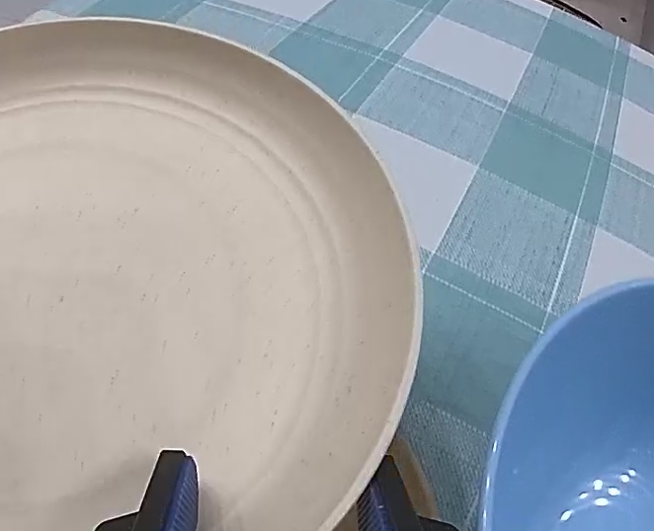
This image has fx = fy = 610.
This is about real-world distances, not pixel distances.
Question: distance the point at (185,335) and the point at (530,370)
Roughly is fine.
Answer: Estimated: 90 millimetres.

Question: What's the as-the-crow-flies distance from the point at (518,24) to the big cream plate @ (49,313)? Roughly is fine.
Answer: Approximately 424 millimetres.

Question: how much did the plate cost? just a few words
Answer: can't tell from a photo

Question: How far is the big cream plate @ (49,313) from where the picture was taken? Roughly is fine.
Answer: 148 millimetres from the camera.

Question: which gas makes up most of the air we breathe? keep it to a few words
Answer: nitrogen

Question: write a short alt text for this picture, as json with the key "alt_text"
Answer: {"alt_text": "a speckled cream plate between dark gripper fingers, with a blue bowl nearby on a teal and white checkered cloth"}

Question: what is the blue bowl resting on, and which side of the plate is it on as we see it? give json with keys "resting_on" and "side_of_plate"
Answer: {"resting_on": "checkered tablecloth", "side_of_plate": "right"}

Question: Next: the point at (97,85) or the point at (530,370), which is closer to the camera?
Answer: The closer one is the point at (530,370).

